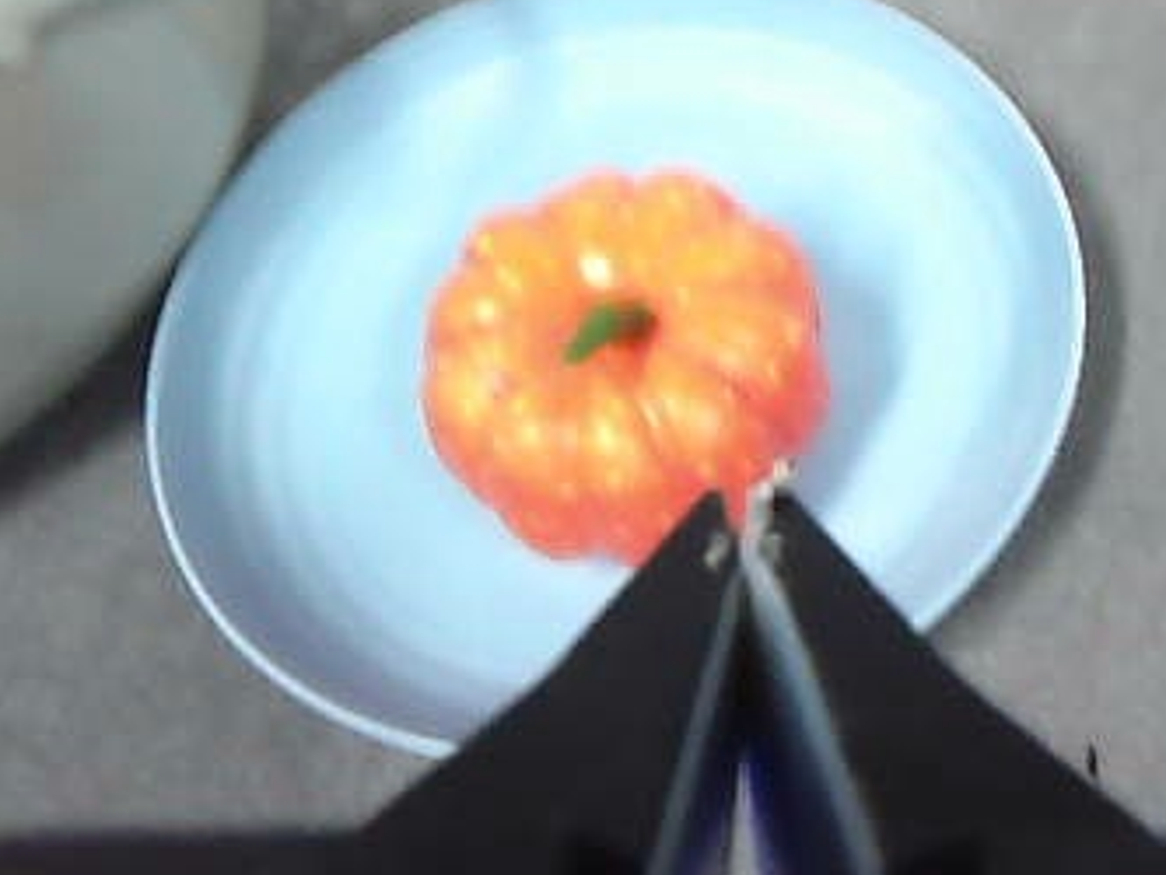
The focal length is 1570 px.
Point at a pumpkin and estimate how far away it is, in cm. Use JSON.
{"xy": [621, 369], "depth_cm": 29.0}
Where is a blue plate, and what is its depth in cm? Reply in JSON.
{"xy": [334, 547], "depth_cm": 33.3}
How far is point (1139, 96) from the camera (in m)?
0.38
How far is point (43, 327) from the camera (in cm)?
32.8
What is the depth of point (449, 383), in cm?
29.5
